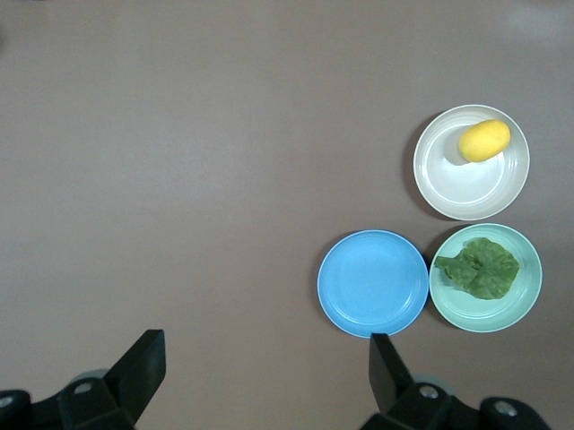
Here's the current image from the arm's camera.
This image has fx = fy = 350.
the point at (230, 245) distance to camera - 646 mm.
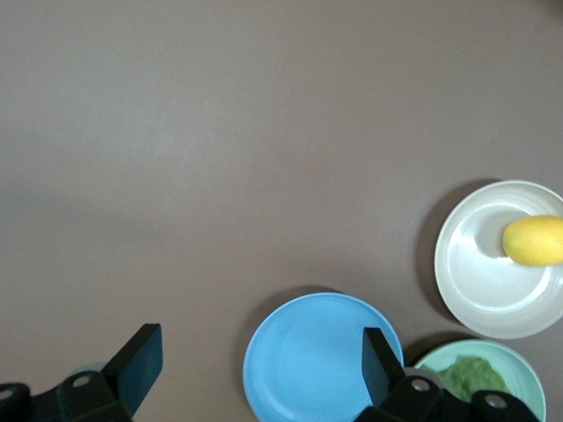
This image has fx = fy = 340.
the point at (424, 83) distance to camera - 430 mm.
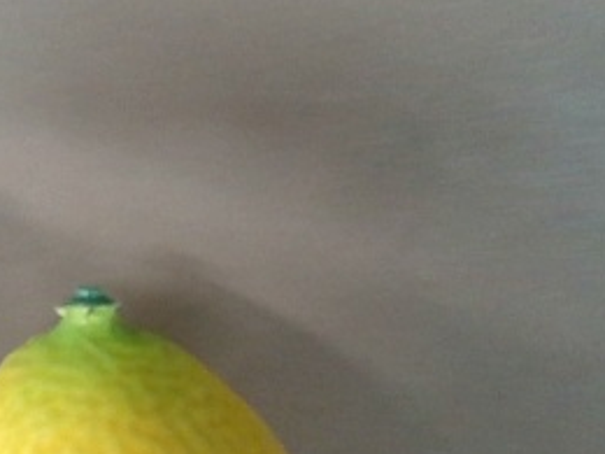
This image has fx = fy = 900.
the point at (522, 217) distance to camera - 178 mm.
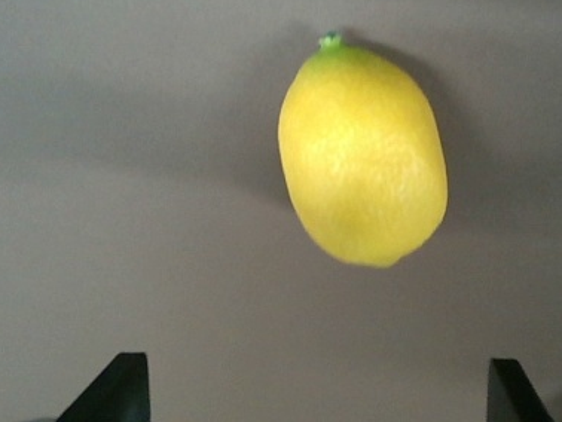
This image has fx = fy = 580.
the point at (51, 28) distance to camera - 254 mm.
